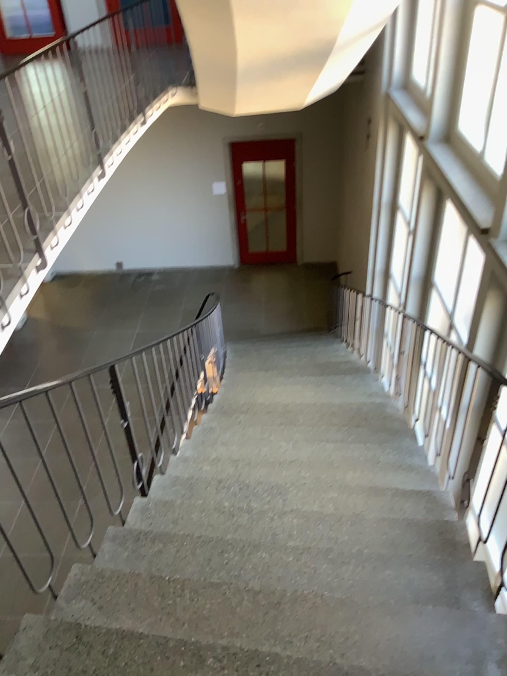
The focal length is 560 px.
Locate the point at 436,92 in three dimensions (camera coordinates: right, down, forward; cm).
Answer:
(137, -178, 417)

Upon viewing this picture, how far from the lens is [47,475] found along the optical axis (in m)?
1.97

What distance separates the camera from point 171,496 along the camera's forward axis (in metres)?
2.96

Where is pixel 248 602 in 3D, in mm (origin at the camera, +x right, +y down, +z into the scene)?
(-15, 990, 2041)

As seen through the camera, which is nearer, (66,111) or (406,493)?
(406,493)

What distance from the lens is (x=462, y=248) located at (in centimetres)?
403

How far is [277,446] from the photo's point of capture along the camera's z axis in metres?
3.69

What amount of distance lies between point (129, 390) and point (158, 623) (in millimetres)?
1120

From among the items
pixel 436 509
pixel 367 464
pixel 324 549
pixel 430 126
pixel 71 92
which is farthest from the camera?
pixel 430 126

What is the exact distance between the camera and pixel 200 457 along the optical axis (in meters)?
3.56

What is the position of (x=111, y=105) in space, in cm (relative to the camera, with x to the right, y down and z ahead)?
(-113, -180, 447)

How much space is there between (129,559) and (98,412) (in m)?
0.62

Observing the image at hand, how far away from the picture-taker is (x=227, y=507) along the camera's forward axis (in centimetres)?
282

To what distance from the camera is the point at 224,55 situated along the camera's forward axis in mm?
4164

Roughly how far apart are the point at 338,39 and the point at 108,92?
183 centimetres

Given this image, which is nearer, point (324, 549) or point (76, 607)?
point (76, 607)

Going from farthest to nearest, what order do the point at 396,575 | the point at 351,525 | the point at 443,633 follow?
the point at 351,525, the point at 396,575, the point at 443,633

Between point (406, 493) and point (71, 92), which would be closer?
point (406, 493)

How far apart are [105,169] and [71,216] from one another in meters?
0.74

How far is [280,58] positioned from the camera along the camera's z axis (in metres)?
4.28

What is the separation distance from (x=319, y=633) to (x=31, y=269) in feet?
7.86

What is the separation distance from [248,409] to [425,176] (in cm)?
237

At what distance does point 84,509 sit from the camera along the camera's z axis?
89.9 inches
